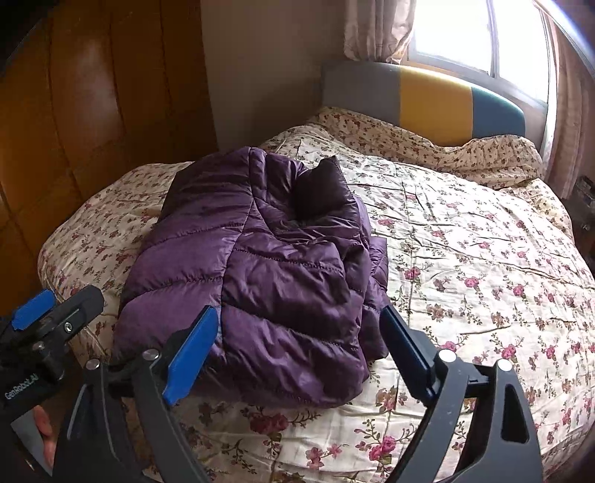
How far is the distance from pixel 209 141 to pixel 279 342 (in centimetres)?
178.0

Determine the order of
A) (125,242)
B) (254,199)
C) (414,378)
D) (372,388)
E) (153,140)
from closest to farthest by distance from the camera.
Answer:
(414,378) < (372,388) < (254,199) < (125,242) < (153,140)

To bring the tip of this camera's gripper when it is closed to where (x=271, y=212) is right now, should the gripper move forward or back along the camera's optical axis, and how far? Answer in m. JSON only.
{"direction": "forward", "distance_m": 0.082}

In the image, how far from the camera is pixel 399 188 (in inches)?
17.34

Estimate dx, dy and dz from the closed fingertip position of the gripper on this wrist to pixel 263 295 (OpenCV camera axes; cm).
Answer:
(-2.0, -1.0, 0.3)

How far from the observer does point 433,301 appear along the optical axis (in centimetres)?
23.7

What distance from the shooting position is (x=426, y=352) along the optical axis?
6.9 cm

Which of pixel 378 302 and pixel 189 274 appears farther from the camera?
pixel 378 302

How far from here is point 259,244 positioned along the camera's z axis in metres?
0.169

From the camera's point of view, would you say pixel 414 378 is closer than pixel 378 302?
Yes

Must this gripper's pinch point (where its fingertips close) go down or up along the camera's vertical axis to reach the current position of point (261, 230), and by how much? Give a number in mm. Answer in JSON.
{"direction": "up", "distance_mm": 53}

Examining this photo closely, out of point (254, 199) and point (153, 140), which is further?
point (153, 140)

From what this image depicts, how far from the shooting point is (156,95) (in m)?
0.933

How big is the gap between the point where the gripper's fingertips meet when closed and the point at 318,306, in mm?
12

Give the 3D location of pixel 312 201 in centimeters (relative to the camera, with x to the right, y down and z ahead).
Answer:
(1.5, -4.6, 21.1)

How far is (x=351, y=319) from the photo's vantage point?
0.128 m

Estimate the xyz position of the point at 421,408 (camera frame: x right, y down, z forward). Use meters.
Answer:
(0.110, 0.140, 0.143)

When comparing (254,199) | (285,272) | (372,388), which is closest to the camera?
(285,272)

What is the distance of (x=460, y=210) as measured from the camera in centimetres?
37.9

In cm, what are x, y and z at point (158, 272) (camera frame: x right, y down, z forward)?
(-10.5, 1.7, 15.1)

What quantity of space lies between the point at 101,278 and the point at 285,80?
55.78 inches

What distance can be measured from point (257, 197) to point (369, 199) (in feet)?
0.845

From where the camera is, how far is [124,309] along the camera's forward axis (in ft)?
0.454

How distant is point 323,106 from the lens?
0.930 metres

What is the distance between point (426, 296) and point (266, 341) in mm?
216

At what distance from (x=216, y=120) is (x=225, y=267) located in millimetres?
1756

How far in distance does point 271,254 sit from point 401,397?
6.58 inches
